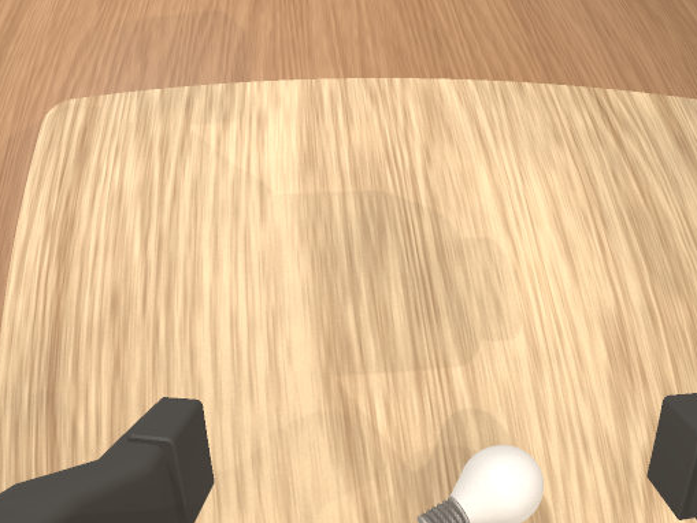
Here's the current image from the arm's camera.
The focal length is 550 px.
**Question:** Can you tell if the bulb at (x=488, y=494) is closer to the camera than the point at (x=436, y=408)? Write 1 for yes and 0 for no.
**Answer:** 1

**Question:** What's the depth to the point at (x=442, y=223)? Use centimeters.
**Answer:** 21.0 centimeters

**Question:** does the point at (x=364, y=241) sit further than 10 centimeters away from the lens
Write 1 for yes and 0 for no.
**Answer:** 1

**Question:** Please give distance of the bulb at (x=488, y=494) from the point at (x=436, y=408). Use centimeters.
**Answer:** 4.0 centimeters

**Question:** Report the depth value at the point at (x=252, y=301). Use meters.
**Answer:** 0.191 meters

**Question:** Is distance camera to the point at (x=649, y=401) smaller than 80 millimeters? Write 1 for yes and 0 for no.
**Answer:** 0

